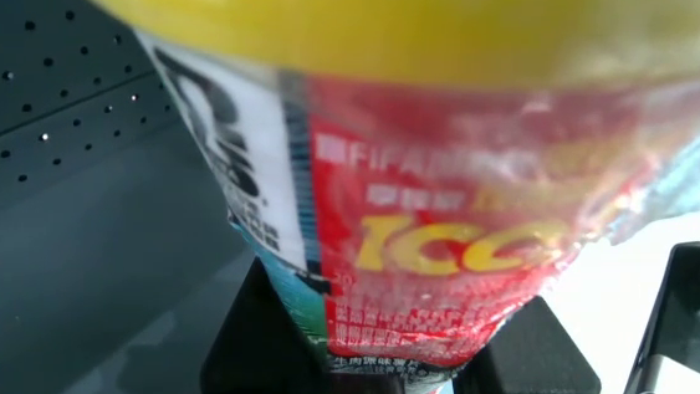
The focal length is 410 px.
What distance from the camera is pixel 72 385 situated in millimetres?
226

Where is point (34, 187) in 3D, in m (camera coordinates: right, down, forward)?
(-0.231, -0.007, 0.292)

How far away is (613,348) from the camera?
1.386ft

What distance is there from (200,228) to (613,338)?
16.80 inches

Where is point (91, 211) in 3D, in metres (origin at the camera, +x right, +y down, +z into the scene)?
(-0.191, 0.011, 0.296)

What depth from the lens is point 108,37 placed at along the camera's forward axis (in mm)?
291

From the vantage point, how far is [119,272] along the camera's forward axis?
0.272 meters

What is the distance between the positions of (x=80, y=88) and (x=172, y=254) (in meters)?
0.138

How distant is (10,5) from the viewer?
0.239 meters

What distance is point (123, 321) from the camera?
25.3 centimetres

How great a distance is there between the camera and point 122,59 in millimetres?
306

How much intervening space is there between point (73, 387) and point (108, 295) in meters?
0.057

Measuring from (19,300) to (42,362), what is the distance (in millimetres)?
46

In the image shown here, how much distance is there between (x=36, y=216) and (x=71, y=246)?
0.123 ft

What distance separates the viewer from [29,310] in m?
0.245

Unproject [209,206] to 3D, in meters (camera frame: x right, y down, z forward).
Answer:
(-0.111, 0.008, 0.321)

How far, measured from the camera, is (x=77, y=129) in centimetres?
30.2

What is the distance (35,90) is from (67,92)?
20 millimetres

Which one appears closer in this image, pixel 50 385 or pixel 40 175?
pixel 50 385
